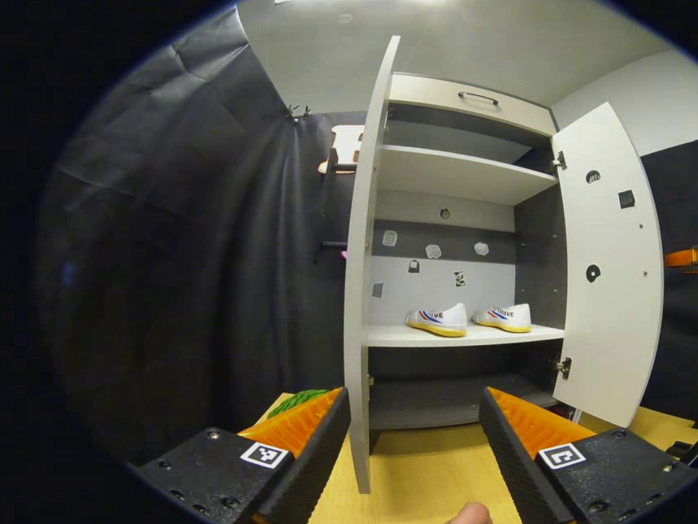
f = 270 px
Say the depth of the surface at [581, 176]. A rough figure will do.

The camera is separated from the surface at [581, 176] by 38 centimeters.

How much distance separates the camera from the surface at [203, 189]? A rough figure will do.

The distance from the camera to the surface at [203, 189] is 59 centimeters.

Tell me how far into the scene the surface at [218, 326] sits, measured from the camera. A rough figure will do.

The surface at [218, 326] appears at a camera distance of 69 centimeters.

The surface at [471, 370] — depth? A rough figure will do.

Looking through the camera, the surface at [471, 370] is about 68 centimeters away.

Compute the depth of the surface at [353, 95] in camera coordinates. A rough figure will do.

The surface at [353, 95] has a depth from the camera of 114 centimeters.

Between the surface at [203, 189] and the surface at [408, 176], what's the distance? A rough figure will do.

A straight line from the surface at [203, 189] to the surface at [408, 176] would be 54 centimeters long.

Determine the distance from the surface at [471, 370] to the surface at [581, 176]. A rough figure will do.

The direct distance between the surface at [471, 370] and the surface at [581, 176] works out to 71 centimeters.

